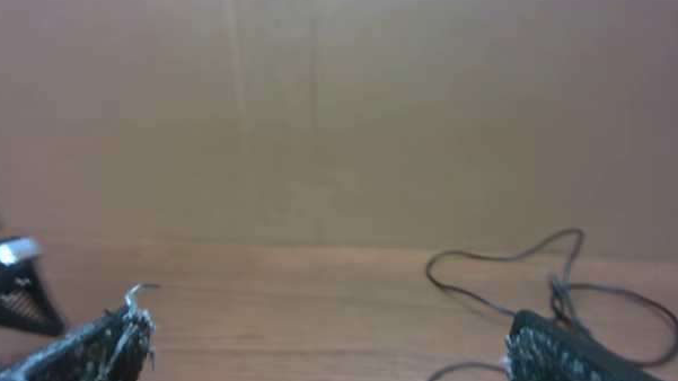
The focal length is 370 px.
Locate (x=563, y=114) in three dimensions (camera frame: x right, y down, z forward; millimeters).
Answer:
(331, -112, 542)

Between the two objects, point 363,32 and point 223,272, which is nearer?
point 363,32

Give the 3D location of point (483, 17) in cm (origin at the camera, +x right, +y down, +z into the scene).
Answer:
(20.6, -24.7, 52.5)

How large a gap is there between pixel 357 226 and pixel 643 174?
447mm

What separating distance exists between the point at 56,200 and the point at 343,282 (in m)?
0.690

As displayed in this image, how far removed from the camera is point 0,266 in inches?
12.78

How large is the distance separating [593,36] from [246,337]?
61.8 centimetres

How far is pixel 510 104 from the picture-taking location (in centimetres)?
55.3

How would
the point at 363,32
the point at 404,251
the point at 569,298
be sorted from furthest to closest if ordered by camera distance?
the point at 404,251 > the point at 363,32 > the point at 569,298

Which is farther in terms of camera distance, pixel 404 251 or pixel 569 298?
pixel 404 251

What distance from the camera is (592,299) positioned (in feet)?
1.615

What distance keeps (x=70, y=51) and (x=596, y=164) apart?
926 mm

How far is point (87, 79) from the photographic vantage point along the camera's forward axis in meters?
0.687

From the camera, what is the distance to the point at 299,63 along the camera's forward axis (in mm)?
599

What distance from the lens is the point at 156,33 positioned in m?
0.631

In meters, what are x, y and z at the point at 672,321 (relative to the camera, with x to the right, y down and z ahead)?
(0.403, 0.159, 0.444)

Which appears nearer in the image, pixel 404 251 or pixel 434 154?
pixel 434 154

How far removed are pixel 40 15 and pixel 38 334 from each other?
62.6 cm

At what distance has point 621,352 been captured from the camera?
1.328 ft

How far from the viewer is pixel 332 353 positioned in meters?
0.432

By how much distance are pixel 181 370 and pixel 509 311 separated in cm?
41.5

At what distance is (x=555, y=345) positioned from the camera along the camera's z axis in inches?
3.06

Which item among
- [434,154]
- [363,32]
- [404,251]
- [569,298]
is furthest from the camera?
[404,251]
